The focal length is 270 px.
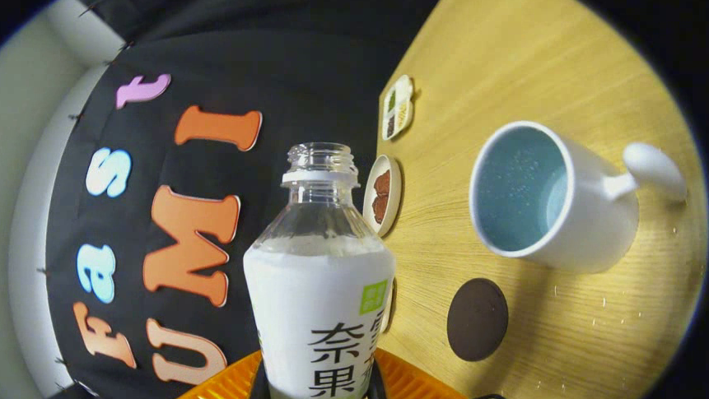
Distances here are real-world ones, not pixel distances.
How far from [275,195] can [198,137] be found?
350 mm

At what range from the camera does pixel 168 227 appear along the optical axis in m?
0.652

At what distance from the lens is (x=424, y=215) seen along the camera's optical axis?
0.432m

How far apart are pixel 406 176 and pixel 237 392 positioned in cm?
52.4

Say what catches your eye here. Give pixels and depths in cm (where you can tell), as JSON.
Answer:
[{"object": "wooden desk", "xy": [524, 77]}, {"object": "uncapped bottle", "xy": [319, 291], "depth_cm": 7.8}, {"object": "white cup", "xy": [553, 197]}, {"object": "dark round coaster", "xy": [478, 319], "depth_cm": 22.6}]

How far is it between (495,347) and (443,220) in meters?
0.218

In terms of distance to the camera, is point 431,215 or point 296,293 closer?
point 296,293

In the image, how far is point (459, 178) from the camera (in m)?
0.360

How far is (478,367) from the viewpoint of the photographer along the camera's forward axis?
0.191 meters

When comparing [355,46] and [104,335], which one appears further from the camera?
[355,46]

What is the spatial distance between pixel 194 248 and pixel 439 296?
0.655m

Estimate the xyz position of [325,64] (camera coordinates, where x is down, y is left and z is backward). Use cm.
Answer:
(-58.9, 8.6, -89.7)

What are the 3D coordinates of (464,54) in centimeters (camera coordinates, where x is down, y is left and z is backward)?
(-29.4, -19.8, -37.5)

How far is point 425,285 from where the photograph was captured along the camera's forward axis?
0.360m

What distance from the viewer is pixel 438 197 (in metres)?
0.405

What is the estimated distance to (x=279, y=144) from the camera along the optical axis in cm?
78.6

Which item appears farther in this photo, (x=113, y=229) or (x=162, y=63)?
(x=162, y=63)

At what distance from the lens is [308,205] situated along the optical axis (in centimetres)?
9.8
